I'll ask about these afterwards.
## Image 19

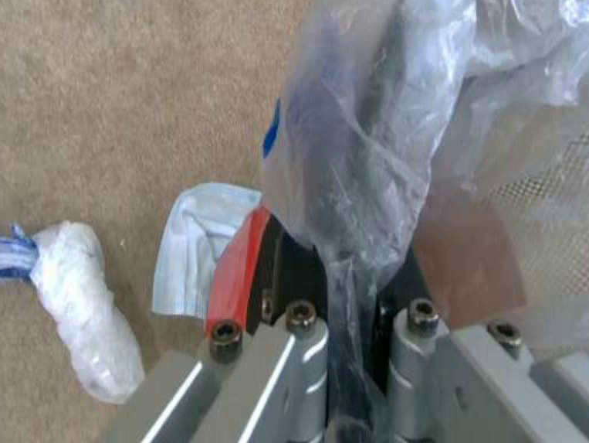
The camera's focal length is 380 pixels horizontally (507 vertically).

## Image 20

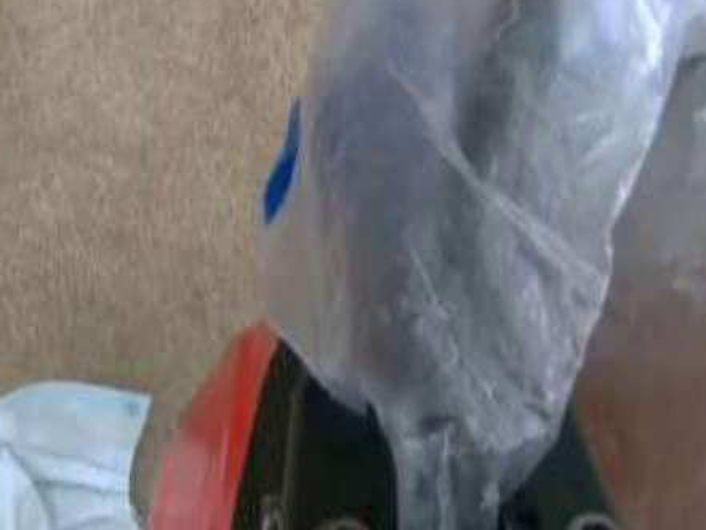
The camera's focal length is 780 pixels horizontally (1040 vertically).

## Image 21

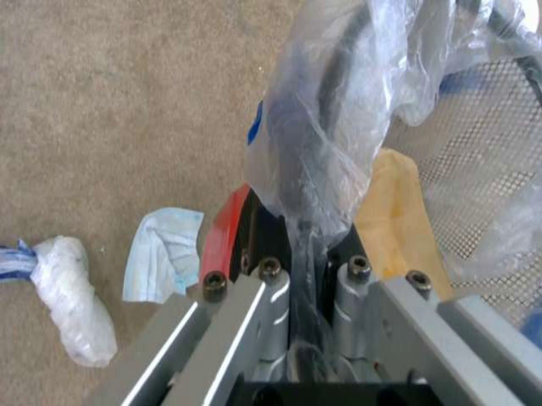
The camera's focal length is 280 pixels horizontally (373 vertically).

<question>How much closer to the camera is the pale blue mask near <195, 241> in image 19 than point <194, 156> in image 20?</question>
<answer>95 mm</answer>
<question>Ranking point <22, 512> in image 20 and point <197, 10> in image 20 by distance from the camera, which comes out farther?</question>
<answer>point <197, 10> in image 20</answer>
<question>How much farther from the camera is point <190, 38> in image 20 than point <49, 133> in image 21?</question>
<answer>97 mm</answer>
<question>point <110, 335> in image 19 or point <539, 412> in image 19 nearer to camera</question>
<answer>point <539, 412> in image 19</answer>
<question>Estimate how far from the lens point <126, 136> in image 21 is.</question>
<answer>about 423 mm</answer>
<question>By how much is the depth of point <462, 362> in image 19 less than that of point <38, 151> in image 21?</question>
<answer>301 mm</answer>
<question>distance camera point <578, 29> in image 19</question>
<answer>about 125 mm</answer>
